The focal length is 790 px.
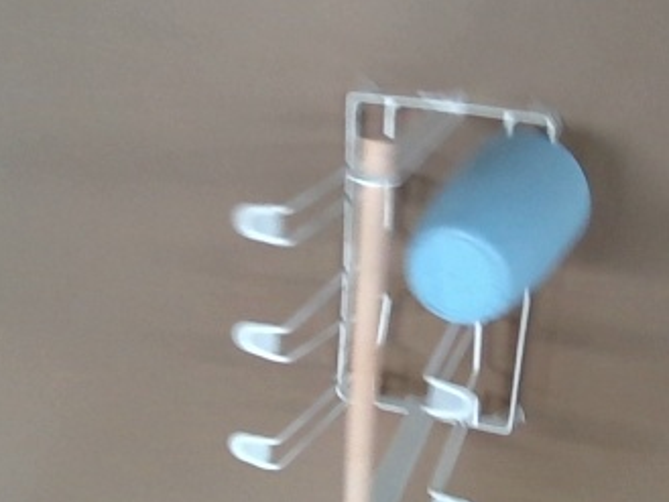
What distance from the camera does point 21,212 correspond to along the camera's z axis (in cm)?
66.0

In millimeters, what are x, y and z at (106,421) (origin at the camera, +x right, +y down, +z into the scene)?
(-201, 152, 708)

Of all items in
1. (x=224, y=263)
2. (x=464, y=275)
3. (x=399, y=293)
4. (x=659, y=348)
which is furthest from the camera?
(x=224, y=263)

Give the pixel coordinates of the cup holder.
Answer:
(362, 381)

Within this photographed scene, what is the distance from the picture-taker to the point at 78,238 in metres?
0.650

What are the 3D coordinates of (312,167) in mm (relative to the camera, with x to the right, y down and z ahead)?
(-15, -58, 557)

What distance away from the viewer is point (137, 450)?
0.708m

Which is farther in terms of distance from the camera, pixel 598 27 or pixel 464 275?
pixel 598 27

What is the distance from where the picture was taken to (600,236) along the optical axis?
1.645 feet

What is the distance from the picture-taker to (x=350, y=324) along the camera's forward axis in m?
0.586

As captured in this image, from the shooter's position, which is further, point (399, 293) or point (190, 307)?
point (190, 307)

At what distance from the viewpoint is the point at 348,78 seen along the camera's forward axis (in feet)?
1.724

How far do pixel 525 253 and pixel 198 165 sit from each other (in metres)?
0.295

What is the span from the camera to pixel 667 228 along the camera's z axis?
484 millimetres

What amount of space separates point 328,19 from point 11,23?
0.826 ft

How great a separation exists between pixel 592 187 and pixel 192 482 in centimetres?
43.2

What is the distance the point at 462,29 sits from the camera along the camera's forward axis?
1.603 feet

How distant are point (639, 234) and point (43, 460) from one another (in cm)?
57.5
